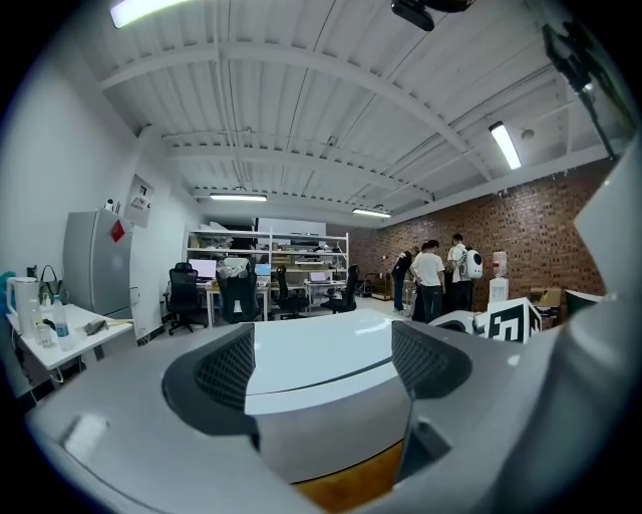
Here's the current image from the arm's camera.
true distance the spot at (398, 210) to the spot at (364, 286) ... 9.5 feet
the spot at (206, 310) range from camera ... 8.3 feet
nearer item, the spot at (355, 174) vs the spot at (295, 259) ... The spot at (355, 174)
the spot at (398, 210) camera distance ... 15.1 feet
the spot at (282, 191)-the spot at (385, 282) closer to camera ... The spot at (282, 191)
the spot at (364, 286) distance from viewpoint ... 17.4 feet
